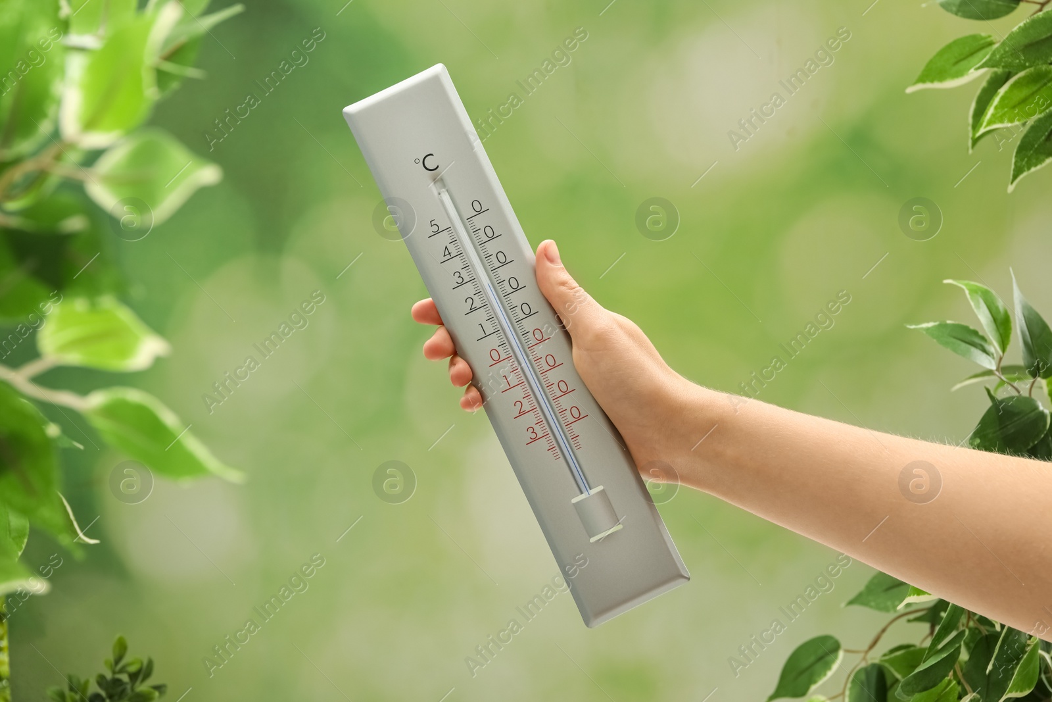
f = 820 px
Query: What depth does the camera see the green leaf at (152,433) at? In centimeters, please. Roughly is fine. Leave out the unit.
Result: 33
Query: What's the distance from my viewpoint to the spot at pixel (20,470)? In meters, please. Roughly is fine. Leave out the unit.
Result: 0.31
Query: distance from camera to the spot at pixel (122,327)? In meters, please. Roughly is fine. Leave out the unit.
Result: 0.33
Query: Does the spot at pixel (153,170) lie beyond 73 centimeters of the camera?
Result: no
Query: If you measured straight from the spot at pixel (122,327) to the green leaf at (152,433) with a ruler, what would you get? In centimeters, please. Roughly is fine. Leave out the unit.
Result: 4
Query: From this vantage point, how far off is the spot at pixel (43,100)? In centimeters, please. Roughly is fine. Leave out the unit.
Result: 31
